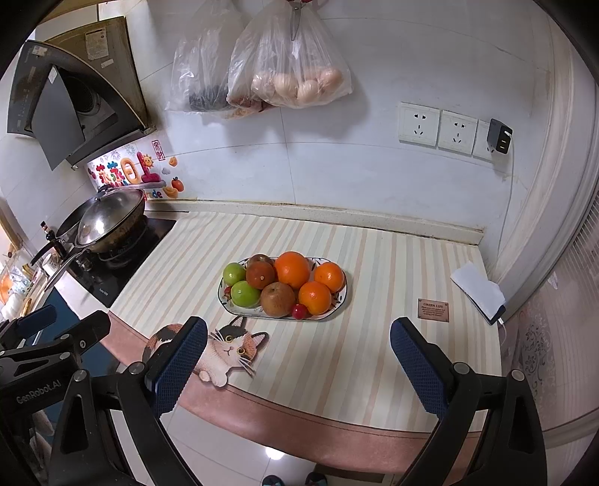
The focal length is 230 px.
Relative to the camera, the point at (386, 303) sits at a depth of 452 millimetres.
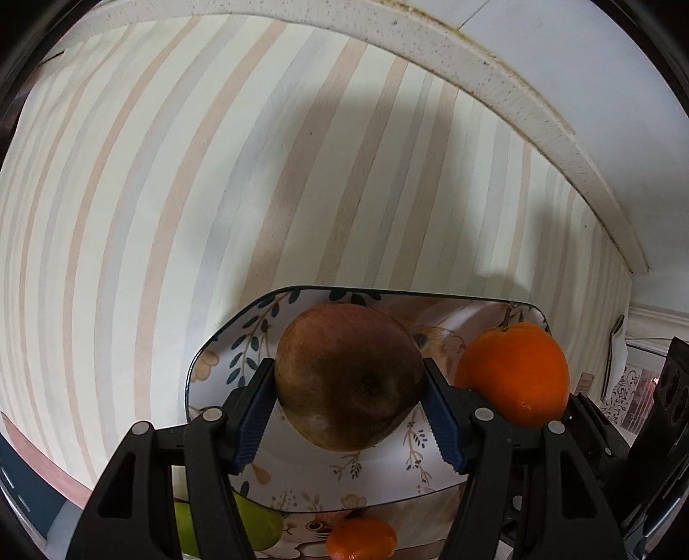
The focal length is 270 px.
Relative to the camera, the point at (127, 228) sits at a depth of 118 millimetres.
